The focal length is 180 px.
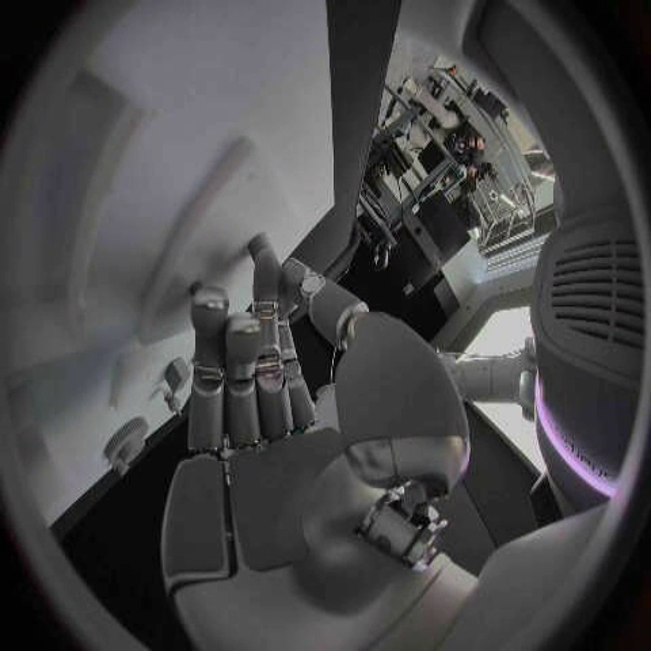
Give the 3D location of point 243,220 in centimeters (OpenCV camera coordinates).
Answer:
(-4.7, -5.1, 9.9)

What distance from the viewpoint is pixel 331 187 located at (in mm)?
164

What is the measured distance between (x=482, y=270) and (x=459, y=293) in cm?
62.9

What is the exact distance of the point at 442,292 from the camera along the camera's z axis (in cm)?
340.8

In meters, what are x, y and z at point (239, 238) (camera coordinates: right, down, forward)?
(-0.053, -0.046, 0.108)

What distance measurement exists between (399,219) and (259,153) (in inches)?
45.41

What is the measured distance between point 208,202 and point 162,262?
0.104ft

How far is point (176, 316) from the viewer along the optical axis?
0.339 feet

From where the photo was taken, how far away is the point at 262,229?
126 mm

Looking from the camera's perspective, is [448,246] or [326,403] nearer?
[326,403]

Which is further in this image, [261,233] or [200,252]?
[261,233]

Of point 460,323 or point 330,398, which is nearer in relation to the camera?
point 330,398

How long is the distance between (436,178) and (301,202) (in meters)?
1.146

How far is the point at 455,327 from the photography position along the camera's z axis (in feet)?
9.935

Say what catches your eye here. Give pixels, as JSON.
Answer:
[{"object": "gear", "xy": [124, 440]}]

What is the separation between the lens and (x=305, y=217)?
17.4cm

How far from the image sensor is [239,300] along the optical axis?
0.187 metres

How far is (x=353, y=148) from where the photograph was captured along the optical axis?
5.32 inches
